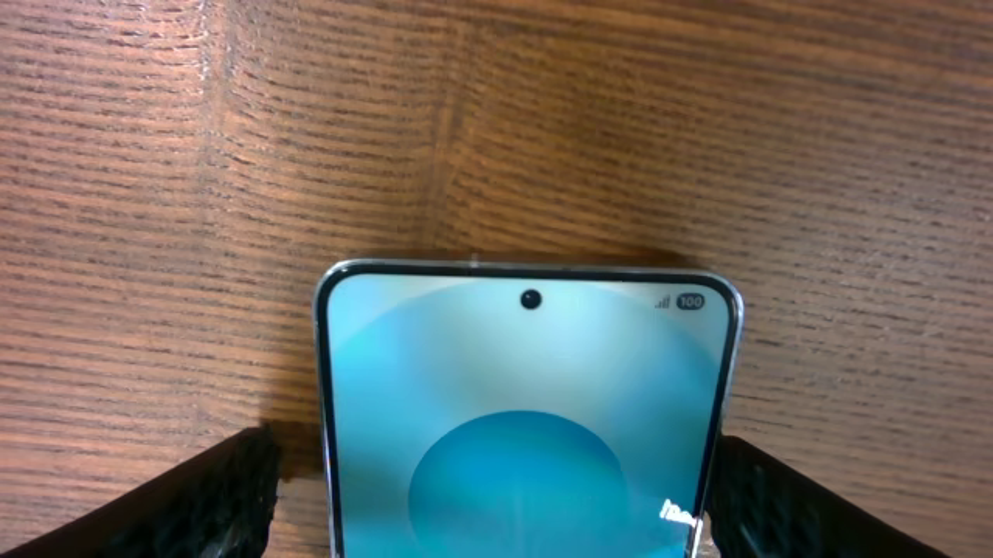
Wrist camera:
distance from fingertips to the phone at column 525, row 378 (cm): 2.0
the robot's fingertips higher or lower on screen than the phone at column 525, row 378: lower
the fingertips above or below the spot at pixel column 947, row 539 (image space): above
